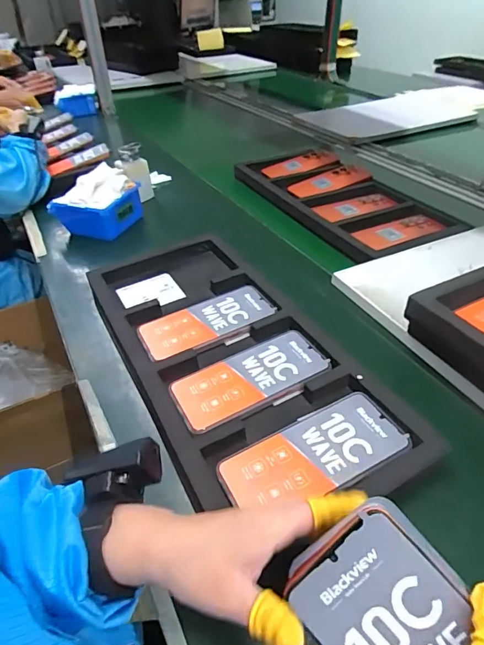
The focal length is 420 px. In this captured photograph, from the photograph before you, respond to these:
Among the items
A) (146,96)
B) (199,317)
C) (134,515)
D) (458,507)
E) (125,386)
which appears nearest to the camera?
(134,515)

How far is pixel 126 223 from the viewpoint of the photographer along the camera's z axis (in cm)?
78.8

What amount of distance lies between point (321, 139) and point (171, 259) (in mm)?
741

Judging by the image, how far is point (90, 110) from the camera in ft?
4.592

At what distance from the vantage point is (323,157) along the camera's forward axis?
3.260 ft

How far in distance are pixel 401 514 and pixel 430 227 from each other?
2.102ft

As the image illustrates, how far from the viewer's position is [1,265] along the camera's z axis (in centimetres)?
104.3

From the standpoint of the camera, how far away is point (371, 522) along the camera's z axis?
0.774 feet

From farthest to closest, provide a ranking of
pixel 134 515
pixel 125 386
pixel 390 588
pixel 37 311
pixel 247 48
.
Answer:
pixel 247 48 > pixel 37 311 > pixel 125 386 > pixel 134 515 > pixel 390 588

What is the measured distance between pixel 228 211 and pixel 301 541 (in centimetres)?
66.4

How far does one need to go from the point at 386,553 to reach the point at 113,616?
7.55 inches

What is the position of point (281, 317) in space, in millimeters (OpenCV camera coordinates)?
(50, -7, 538)

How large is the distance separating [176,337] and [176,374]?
64 millimetres

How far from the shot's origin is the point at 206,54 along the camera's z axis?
230.1 centimetres

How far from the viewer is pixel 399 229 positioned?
751mm

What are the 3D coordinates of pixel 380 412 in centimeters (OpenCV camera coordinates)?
(13.8, 8.9, 42.3)

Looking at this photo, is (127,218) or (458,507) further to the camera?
(127,218)

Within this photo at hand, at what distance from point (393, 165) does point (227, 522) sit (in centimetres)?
100.6

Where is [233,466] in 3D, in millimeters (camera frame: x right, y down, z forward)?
(-8, 132, 390)

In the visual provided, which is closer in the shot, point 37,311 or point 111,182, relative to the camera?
point 111,182

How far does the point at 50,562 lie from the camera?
10.79 inches

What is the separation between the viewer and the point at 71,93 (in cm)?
139.9

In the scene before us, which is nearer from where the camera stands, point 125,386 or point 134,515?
point 134,515
